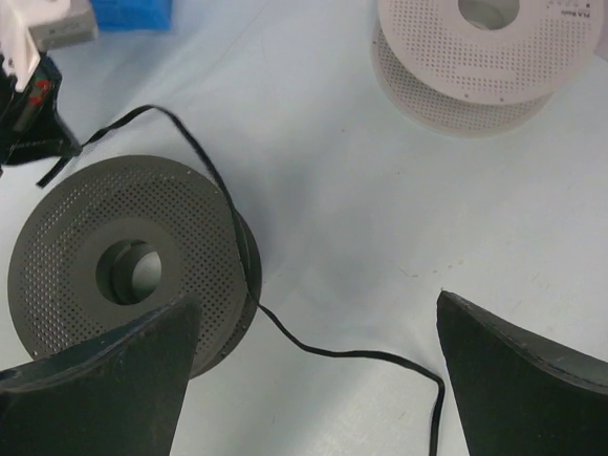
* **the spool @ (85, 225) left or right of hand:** Left.
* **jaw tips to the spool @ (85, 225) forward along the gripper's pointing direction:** 15.0 centimetres.
